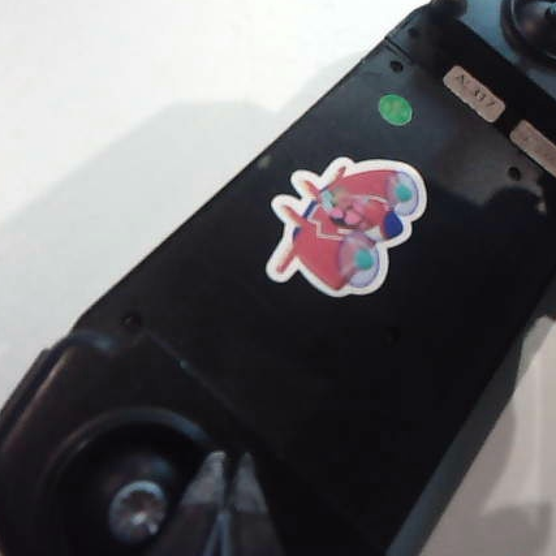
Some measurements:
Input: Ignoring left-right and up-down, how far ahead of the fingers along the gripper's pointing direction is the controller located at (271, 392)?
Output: About 29 mm.
